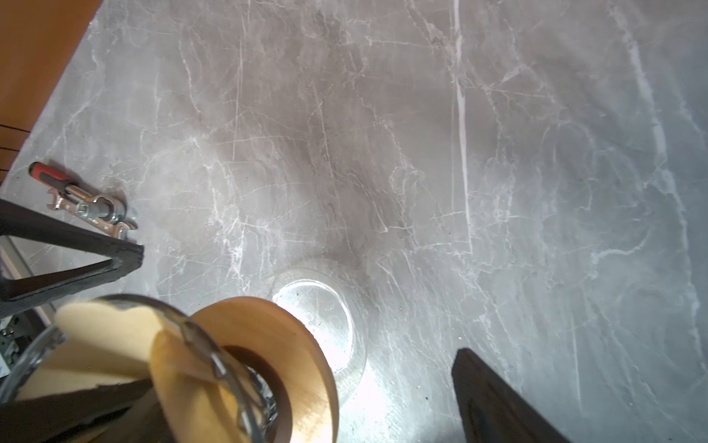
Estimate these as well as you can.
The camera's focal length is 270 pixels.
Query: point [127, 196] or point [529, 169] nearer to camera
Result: Point [529, 169].
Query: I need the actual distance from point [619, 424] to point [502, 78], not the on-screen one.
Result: 9.9 inches.
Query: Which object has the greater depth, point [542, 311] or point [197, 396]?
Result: Point [542, 311].
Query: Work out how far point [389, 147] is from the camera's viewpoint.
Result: 9.4 inches.
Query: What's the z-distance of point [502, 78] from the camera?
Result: 8.8 inches.
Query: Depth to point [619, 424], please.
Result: 8.4 inches.
